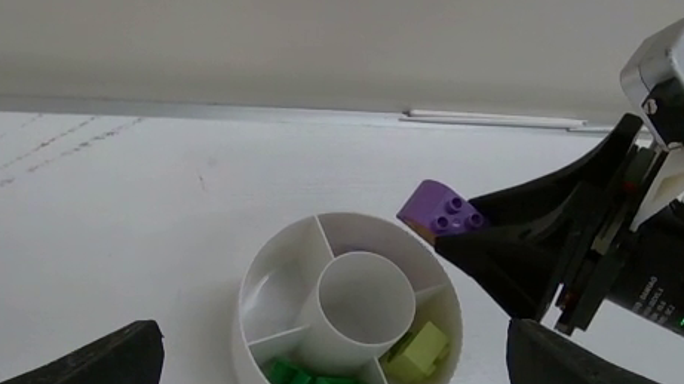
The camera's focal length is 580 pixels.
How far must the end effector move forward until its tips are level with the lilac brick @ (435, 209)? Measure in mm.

About 175 mm.

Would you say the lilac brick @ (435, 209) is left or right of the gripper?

Right, judging by the image.

